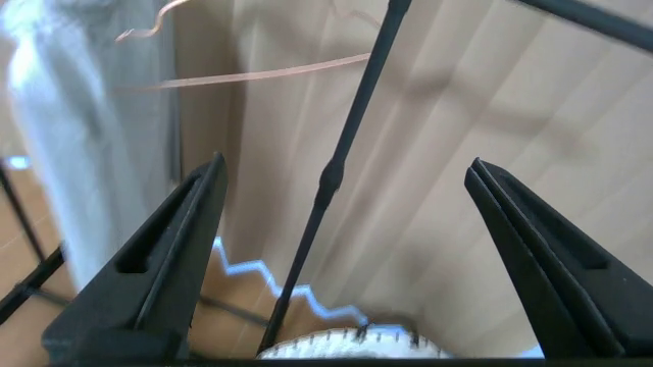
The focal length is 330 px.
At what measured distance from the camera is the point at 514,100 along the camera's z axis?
59.0 cm

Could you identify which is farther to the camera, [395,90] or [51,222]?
[51,222]

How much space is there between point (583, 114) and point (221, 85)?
0.691 m

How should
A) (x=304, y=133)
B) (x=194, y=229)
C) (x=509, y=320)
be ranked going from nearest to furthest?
(x=194, y=229), (x=304, y=133), (x=509, y=320)

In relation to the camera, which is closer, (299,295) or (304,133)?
(304,133)

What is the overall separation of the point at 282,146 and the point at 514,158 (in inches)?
19.66

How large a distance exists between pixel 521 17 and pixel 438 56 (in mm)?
128

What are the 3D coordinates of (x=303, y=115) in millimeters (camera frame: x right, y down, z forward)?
(-49, -148, 701)

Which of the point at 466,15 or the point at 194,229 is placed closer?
the point at 194,229

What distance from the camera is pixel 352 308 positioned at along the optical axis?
1.257 metres

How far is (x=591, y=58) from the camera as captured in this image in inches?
20.37

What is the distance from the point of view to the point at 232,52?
63.0 cm

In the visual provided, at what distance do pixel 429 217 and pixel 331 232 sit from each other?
0.284 metres

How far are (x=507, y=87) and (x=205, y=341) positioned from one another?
102.7 centimetres

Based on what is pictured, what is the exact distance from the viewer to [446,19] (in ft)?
1.698

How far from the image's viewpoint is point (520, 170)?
2.254ft

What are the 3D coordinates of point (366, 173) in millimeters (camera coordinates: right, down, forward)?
(94, -28, 781)

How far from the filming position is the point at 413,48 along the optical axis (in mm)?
560

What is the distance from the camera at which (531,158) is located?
66.9cm

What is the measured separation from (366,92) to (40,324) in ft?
3.675

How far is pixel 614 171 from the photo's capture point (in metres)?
0.644

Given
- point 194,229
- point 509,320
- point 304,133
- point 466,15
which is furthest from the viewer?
point 509,320

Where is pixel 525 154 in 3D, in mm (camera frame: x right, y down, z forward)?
(402, -63, 666)
